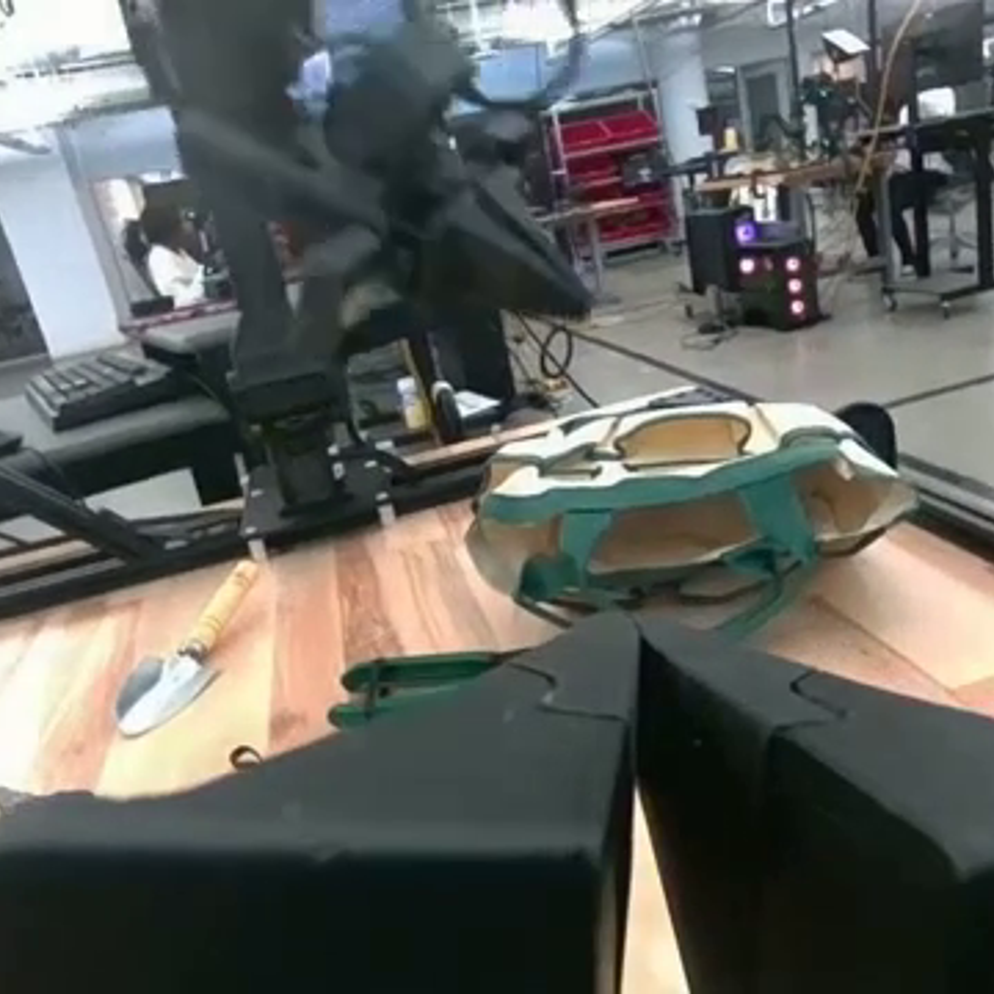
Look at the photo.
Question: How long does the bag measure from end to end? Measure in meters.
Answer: 0.230

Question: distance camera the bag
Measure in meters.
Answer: 0.478

